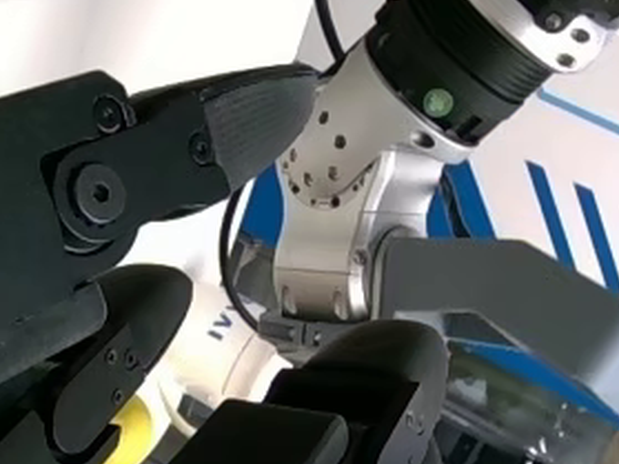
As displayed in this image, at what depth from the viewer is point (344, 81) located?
1.234ft

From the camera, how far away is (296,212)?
374 mm

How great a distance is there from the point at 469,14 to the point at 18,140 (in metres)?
0.309

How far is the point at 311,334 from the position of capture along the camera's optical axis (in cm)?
36.7

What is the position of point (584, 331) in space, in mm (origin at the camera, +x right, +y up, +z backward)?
(87, -32, -281)

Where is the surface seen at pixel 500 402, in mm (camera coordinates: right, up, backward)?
(331, -299, -1524)

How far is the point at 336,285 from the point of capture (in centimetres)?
35.8

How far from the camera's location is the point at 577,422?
142.6cm

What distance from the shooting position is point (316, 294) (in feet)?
1.194

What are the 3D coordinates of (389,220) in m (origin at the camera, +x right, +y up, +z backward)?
(0.032, 0.004, -0.357)

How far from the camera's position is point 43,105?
88 millimetres

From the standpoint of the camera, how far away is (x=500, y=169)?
1176 mm

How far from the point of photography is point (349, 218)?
0.356m

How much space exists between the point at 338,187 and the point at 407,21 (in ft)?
0.248
